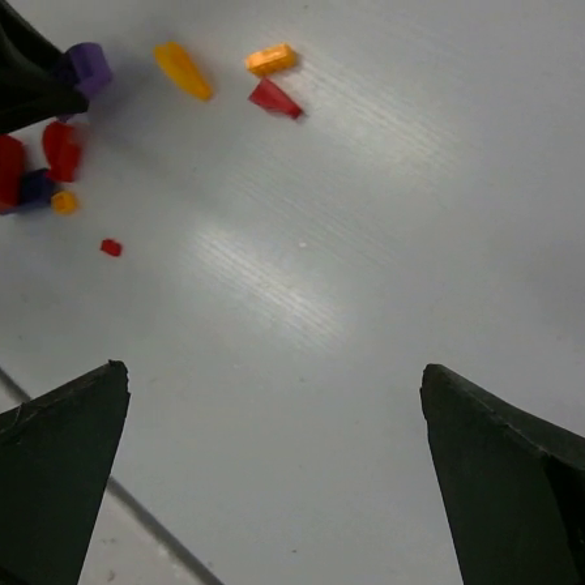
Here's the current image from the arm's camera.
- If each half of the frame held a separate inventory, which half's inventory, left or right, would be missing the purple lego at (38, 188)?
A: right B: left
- A: right
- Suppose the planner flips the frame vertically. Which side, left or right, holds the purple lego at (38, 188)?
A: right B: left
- B: left
